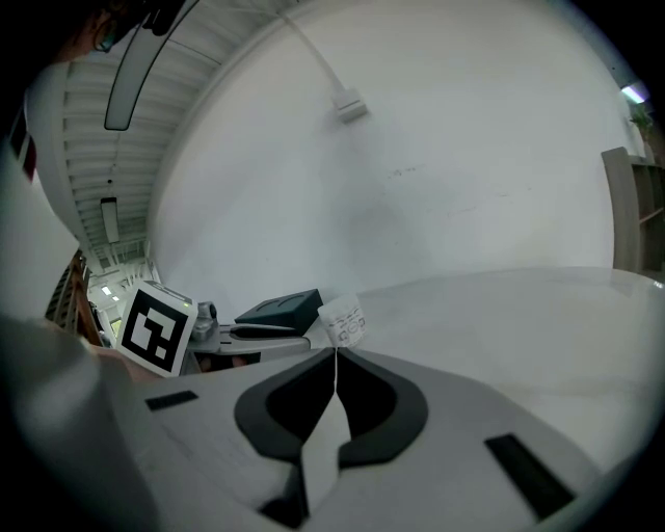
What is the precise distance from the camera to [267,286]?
64.8cm

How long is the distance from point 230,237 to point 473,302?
35.91 inches

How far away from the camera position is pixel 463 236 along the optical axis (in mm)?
350

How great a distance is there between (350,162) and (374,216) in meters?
0.177

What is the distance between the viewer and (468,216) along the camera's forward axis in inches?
13.11

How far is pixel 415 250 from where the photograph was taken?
1.345 feet

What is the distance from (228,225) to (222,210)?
8.8 centimetres

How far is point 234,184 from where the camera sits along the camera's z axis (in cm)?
58.2

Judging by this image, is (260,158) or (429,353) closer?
(429,353)

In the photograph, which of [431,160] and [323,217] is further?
[323,217]

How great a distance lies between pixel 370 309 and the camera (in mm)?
376

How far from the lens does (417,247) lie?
406mm

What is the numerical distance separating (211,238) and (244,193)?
1.245 feet

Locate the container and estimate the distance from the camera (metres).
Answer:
[343, 320], 0.247 metres

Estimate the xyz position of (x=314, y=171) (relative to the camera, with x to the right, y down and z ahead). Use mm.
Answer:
(-68, -307, 452)

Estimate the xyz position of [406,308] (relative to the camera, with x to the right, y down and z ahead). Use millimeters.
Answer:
(157, 88, 322)

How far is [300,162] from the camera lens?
0.458 metres

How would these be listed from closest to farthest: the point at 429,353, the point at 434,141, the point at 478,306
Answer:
the point at 429,353
the point at 478,306
the point at 434,141
